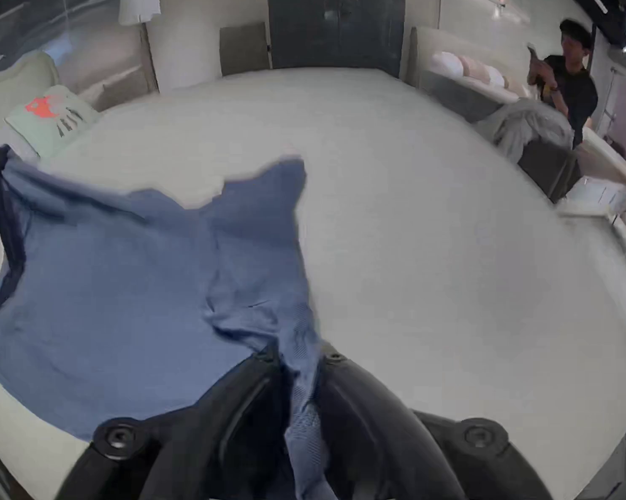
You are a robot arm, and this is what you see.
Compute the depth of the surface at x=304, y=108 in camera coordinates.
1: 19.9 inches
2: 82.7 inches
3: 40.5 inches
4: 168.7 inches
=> 1
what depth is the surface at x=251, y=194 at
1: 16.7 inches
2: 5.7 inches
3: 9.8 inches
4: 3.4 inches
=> 3
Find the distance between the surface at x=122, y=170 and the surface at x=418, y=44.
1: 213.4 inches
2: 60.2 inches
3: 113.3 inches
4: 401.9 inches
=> 3
